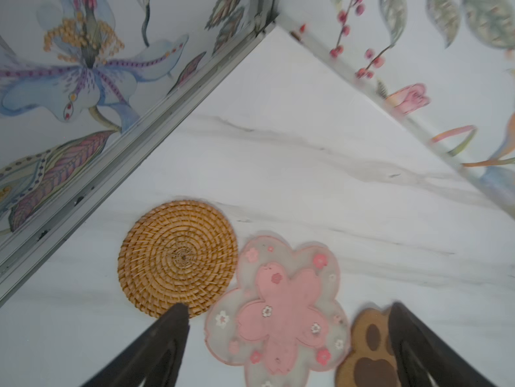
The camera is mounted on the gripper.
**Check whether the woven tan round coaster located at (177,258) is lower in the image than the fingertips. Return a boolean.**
False.

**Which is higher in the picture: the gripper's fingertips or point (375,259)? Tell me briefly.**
In the picture, point (375,259) appears higher than the gripper's fingertips.

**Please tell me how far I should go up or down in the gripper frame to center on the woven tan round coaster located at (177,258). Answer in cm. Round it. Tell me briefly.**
Move the gripper 7 centimetres down.

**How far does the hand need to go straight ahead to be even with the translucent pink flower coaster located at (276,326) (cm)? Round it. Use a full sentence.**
In the gripper's forward direction, the gap from the tips to the translucent pink flower coaster located at (276,326) measures 9 centimetres.

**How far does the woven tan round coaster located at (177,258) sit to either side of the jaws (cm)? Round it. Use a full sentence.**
To be in line with the woven tan round coaster located at (177,258), the fingertips should slide 11 centimetres to the left.

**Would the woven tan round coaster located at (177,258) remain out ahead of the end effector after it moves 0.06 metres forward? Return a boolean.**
True

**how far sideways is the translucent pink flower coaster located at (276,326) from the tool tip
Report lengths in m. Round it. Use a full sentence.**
The side offset from the fingertips to the translucent pink flower coaster located at (276,326) works out to 0.01 metres to the left.

